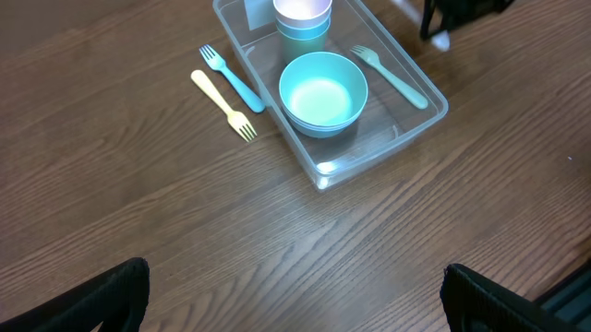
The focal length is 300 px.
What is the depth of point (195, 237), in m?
0.399
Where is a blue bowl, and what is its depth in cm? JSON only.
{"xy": [323, 83], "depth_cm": 45.7}
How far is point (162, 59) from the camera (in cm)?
51.1
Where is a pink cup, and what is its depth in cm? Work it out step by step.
Location: (302, 14)
Edge pixels: (276, 14), (329, 14)
Size in pixels = 329 − 276 = 53 px
Actual size ≈ 6.8 cm
Depth = focal length × actual size ÷ size in pixels = 300 × 6.8 ÷ 53 = 38.5 cm
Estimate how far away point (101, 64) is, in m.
0.510
